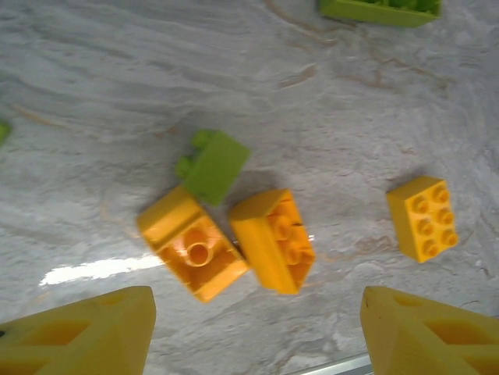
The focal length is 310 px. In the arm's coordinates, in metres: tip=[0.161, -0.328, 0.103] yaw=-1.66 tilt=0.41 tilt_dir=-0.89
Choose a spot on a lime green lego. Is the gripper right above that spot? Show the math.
Lime green lego: at (207, 172)
Going straight down, the gripper lands at: (217, 236)
Gap right in the picture ~ -0.006 m
Gap up in the picture ~ 0.034 m
Picture right, in the arm's axes = (cos(yaw), sin(yaw)) = (cos(-1.66), sin(-1.66)) = (-0.089, -0.996)
Picture up, in the arm's axes = (-sin(yaw), cos(yaw)) = (0.996, -0.089)
Move = gap right * picture right + gap up * picture up = -0.006 * (-0.089, -0.996) + 0.034 * (0.996, -0.089) = (0.034, 0.003) m
Target = tip + move = (0.161, -0.328) + (0.034, 0.003) = (0.195, -0.325) m
Length of the move = sqrt(0.034**2 + 0.003**2) = 0.034 m
Lined up (within 0.02 m)? 0.034 >= 0.02, so no
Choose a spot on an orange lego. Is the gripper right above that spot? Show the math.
Orange lego: at (179, 232)
Going straight down, the gripper lands at: (217, 236)
Gap right in the picture ~ -0.018 m
Gap up in the picture ~ 0.004 m
Picture right, in the arm's axes = (cos(yaw), sin(yaw)) = (cos(-1.66), sin(-1.66)) = (-0.089, -0.996)
Picture up, in the arm's axes = (-sin(yaw), cos(yaw)) = (0.996, -0.089)
Move = gap right * picture right + gap up * picture up = -0.018 * (-0.089, -0.996) + 0.004 * (0.996, -0.089) = (0.006, 0.018) m
Target = tip + move = (0.161, -0.328) + (0.006, 0.018) = (0.167, -0.310) m
Length of the move = sqrt(0.006**2 + 0.018**2) = 0.019 m
Lined up (within 0.02 m)? 0.019 < 0.02, so yes
